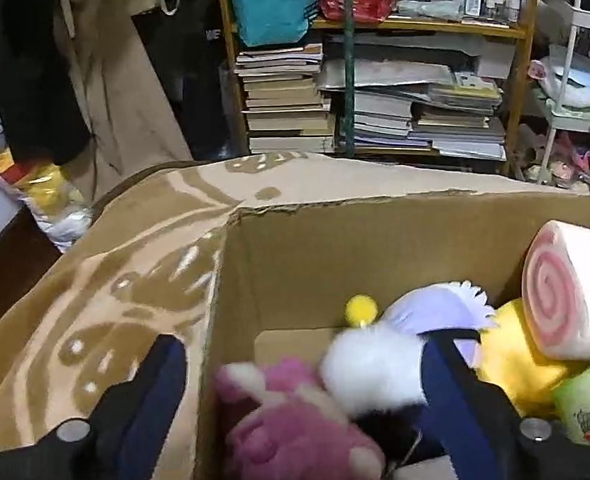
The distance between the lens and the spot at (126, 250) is 40.1 cm.
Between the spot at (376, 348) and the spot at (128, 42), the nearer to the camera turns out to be the spot at (376, 348).
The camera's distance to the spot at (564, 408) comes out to 17.7 cm.
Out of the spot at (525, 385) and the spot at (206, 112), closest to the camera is the spot at (525, 385).
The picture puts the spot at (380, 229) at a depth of 22.9 cm.
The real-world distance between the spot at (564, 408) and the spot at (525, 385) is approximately 2.9 cm.
